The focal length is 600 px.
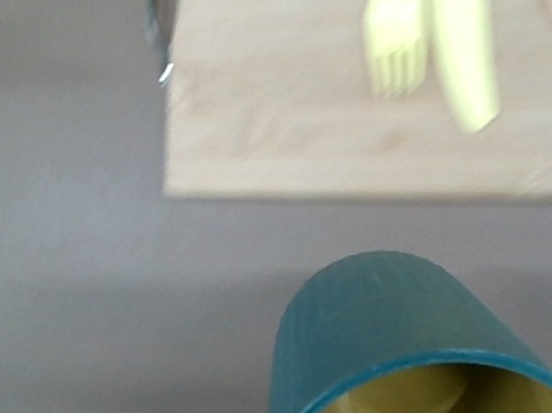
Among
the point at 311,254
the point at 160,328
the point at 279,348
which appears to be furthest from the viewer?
the point at 160,328

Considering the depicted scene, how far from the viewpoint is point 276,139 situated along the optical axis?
30.5cm

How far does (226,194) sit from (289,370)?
17.8cm

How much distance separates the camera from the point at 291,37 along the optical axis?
0.995 ft

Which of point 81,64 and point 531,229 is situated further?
point 81,64

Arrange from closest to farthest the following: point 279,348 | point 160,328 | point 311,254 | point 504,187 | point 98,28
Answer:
point 279,348 < point 504,187 < point 311,254 < point 160,328 < point 98,28

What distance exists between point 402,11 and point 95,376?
0.26 m

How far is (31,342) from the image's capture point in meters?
0.36

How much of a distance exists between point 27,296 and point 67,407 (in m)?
0.07

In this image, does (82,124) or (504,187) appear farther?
(82,124)

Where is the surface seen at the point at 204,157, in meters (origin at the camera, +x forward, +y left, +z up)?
(0.318, 0.037, 0.025)

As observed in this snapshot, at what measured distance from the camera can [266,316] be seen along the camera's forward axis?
1.021ft

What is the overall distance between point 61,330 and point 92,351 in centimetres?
2.4

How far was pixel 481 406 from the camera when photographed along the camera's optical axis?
0.20 meters

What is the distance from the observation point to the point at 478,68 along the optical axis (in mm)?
275

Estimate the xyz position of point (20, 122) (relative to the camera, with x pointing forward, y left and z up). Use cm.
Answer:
(36.7, 15.2, 4.9)

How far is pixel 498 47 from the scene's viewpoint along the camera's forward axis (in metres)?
0.27

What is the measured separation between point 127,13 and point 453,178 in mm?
205

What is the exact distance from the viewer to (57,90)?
0.36m

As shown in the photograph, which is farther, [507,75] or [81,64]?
[81,64]

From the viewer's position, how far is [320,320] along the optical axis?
0.15m

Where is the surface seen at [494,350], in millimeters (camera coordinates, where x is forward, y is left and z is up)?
(119, -45, -29)

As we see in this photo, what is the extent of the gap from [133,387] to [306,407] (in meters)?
0.24
